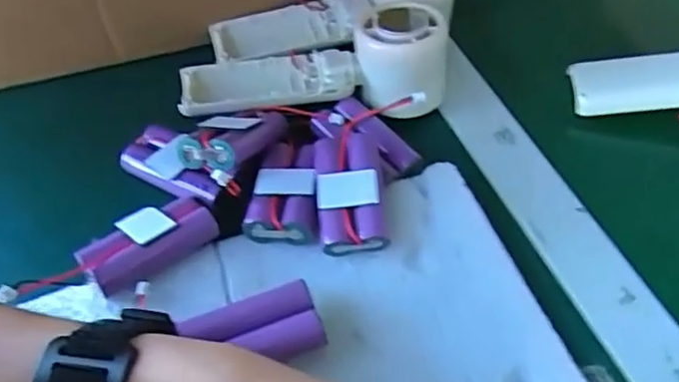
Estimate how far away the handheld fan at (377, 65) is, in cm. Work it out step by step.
Edge pixels: (181, 71), (446, 71)
Real size ≈ 16.4 cm
Size in pixels = 446 − 181 = 265 px
Focal length ≈ 640 px
Distance = focal length × real size / size in pixels = 640 × 16.4 / 265 = 39.6 cm
